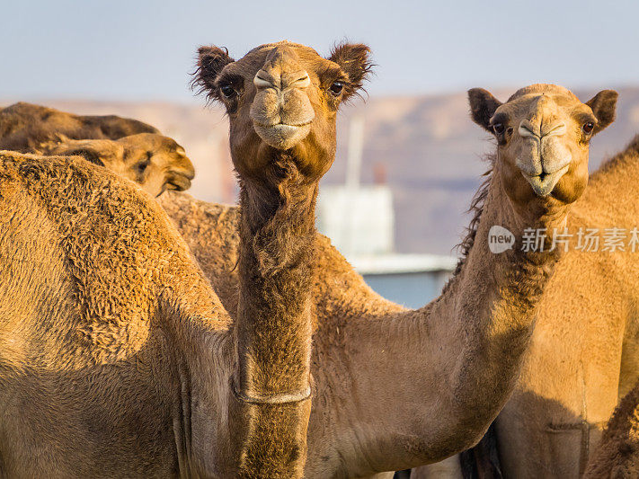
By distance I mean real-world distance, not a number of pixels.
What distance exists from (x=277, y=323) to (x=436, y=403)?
6.61 ft

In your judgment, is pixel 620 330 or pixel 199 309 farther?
pixel 620 330

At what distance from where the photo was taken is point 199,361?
7.46 m

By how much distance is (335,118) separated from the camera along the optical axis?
618 cm

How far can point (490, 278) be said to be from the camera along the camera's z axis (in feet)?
25.5

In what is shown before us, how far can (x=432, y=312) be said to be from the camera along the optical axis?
8.67 metres

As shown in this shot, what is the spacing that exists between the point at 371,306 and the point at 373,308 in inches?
1.9

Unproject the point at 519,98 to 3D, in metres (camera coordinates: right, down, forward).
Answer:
(0.85, -0.60, 7.82)

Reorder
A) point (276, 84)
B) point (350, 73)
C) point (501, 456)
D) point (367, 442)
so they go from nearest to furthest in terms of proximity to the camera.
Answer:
point (276, 84)
point (350, 73)
point (367, 442)
point (501, 456)

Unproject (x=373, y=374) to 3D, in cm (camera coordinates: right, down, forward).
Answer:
(26, 64, 876)

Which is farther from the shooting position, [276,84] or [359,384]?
[359,384]

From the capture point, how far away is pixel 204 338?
7346mm

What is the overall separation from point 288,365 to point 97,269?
1724 mm

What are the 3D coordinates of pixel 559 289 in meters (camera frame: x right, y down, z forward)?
(1.33, 0.28, 10.17)

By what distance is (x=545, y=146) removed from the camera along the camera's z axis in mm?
7000

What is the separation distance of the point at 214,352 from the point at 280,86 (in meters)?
1.86

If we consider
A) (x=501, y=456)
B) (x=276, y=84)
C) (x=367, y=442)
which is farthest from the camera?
(x=501, y=456)

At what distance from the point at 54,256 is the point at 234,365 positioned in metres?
1.63

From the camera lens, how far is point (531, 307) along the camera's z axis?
742 cm

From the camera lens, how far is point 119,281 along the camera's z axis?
25.5 ft

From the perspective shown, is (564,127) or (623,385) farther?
(623,385)

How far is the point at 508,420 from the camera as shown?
9.93m

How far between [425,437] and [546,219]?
1.28 m
